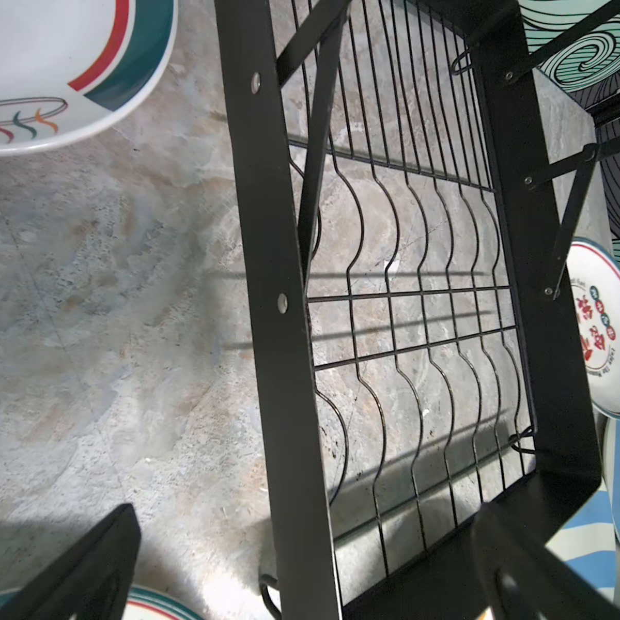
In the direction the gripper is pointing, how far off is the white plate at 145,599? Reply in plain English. Only counting the approach direction, the white plate at 145,599 is forward of the fingertip plane by 1.8 centimeters.
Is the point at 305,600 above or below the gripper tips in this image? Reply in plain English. In the image, the point at 305,600 is below the gripper tips.
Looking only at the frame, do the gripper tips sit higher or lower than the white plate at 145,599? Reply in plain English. In the frame, the gripper tips appear higher than the white plate at 145,599.
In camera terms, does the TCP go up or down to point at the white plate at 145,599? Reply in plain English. For the fingers to point right at the white plate at 145,599, the wrist-cam view says move down.
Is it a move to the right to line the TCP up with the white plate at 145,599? No
